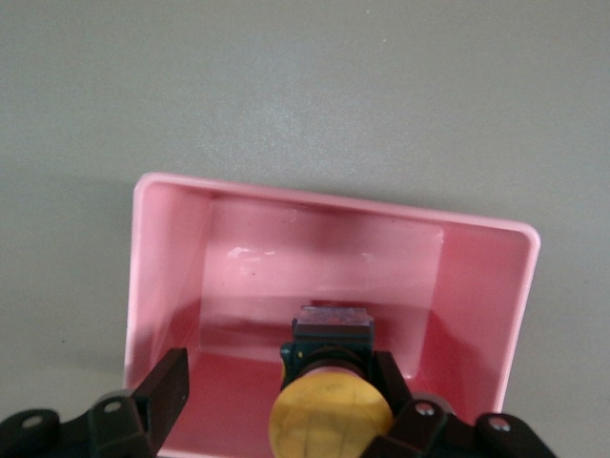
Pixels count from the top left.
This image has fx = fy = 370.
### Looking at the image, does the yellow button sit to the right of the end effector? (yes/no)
yes

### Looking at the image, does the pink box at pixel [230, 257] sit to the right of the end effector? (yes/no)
no

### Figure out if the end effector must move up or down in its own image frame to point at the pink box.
up

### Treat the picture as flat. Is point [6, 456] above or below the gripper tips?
below

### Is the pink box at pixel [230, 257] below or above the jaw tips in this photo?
above

